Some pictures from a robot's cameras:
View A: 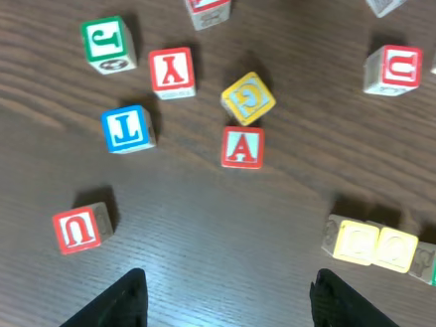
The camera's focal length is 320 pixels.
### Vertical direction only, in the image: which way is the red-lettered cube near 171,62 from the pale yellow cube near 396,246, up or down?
Up.

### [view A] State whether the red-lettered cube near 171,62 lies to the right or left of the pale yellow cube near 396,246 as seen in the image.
Left.

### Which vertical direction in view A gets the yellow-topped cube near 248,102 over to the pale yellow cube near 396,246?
Down.

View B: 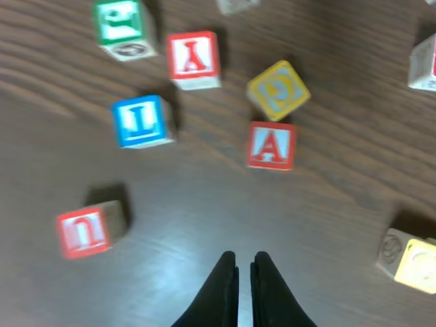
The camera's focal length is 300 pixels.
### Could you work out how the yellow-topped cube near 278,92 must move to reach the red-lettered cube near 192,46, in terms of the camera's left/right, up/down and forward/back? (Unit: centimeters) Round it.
6cm to the left, 3cm up and 0cm back.

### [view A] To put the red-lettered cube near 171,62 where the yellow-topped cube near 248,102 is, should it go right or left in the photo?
Right.

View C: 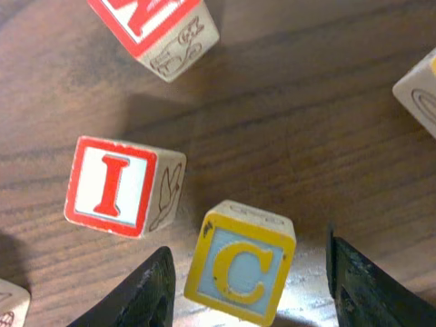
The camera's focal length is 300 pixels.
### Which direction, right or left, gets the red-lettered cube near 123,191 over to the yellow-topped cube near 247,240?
Right.

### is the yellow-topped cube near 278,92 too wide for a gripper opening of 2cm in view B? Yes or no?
Yes.

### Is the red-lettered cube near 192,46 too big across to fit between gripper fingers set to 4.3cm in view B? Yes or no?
No.

